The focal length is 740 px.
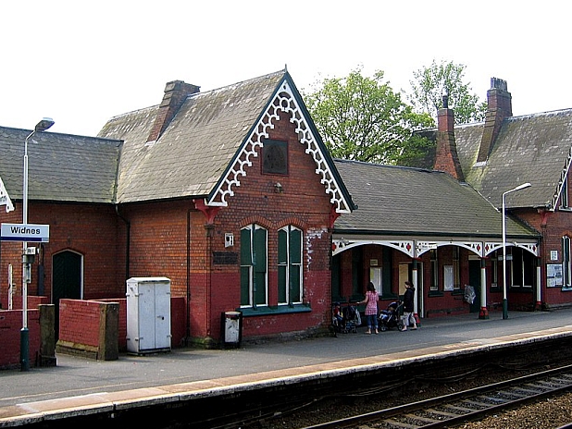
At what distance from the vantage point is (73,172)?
70.2ft

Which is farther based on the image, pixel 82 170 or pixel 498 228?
pixel 498 228

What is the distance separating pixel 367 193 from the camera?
27.7 metres

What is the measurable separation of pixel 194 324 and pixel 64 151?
7397mm

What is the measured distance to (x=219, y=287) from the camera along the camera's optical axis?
1849 centimetres

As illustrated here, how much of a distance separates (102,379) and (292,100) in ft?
32.5

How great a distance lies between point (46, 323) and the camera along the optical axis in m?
15.1

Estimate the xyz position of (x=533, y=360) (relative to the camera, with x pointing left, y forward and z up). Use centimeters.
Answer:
(-675, 2009, -397)

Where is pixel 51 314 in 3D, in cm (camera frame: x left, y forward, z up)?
(484, 1513, -207)

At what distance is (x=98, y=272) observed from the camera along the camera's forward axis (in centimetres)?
2090

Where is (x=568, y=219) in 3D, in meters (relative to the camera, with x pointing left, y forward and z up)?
(-12.72, 33.21, -0.23)

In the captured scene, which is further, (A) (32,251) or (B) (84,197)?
(B) (84,197)

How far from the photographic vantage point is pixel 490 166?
35506mm

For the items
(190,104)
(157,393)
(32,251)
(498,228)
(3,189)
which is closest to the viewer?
(157,393)

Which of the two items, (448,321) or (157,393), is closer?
(157,393)

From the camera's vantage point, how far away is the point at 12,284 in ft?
65.1

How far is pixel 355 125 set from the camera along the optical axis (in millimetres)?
46914

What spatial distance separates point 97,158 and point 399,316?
35.6 feet

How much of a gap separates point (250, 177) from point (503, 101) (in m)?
22.3

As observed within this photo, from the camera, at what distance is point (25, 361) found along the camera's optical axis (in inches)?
571

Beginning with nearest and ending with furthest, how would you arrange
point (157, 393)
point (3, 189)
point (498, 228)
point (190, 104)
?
point (157, 393) → point (3, 189) → point (190, 104) → point (498, 228)

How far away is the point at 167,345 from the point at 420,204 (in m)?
14.4

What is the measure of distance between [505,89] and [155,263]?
24.5 meters
